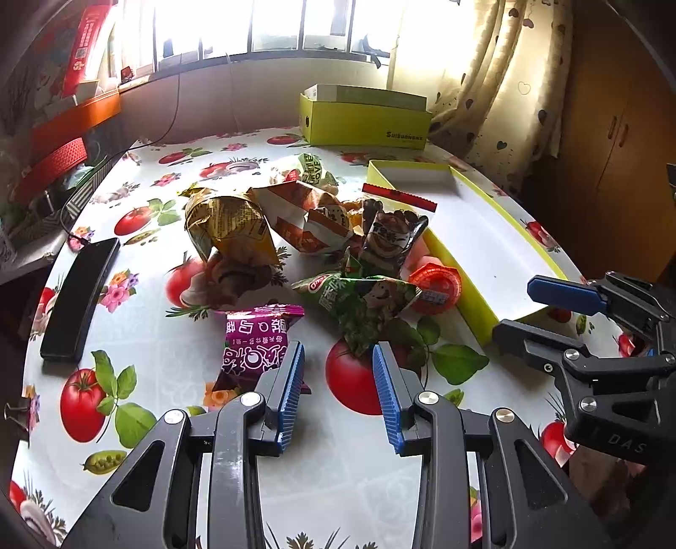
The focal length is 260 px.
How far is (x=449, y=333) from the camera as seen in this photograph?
7.76 inches

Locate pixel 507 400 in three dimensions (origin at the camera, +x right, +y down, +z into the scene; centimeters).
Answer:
(13.5, 9.2, 15.6)

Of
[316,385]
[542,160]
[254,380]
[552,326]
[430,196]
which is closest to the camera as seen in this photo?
[254,380]

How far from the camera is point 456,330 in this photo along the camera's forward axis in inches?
7.89

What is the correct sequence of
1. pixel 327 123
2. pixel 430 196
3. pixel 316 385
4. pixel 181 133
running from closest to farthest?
pixel 316 385 < pixel 430 196 < pixel 327 123 < pixel 181 133

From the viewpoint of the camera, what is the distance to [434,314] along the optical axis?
0.688 ft

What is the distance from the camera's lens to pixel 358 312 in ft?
0.60

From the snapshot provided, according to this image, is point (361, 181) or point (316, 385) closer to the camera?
point (316, 385)

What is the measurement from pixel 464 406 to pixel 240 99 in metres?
0.80

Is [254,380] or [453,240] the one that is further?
[453,240]

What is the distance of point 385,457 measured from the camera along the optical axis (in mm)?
132

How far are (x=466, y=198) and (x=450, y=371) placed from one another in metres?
0.29

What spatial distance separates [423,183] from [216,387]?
1.266 ft

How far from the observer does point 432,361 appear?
18.0 cm

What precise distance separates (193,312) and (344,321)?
123mm

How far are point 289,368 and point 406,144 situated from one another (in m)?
0.57

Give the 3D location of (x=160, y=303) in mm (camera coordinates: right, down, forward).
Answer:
(-154, 17, 190)

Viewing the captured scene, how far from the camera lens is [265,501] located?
106mm

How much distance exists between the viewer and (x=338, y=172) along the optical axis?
378 mm

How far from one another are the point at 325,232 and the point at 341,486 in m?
0.18

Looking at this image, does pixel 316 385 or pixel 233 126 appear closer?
pixel 316 385

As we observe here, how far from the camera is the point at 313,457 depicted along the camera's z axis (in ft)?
0.42

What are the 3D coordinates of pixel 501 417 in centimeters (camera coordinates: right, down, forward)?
(5.3, 4.3, 6.3)
